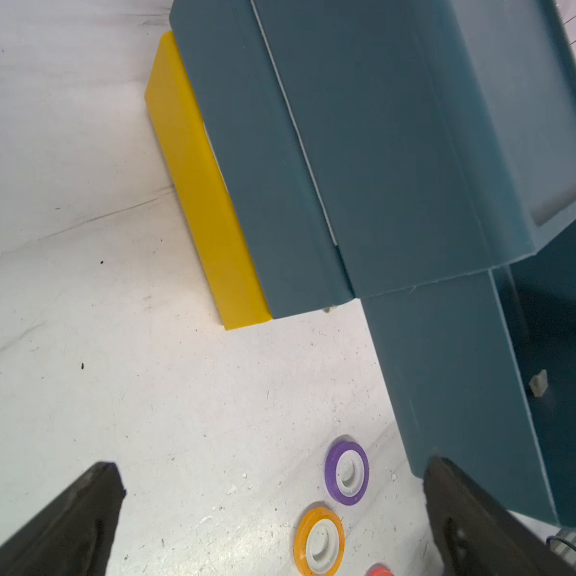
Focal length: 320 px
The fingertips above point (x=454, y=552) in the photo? yes
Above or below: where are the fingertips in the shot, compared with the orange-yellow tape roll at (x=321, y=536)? above
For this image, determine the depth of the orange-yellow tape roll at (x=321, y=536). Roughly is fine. roughly 12in
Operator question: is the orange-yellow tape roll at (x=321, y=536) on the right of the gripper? yes
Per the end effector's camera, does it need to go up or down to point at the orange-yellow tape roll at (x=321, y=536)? down
